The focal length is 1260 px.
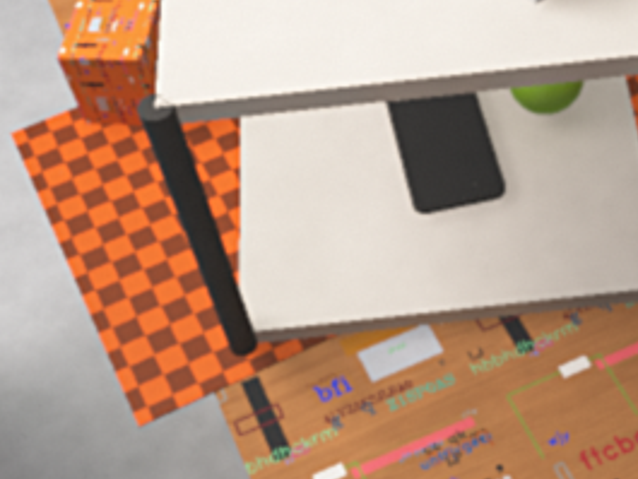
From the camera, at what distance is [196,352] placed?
912 millimetres

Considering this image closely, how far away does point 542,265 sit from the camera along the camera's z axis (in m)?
0.89

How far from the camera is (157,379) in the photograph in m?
0.90

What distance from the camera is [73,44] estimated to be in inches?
39.91

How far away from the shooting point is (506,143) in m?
0.97

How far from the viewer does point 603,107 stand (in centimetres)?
97.7
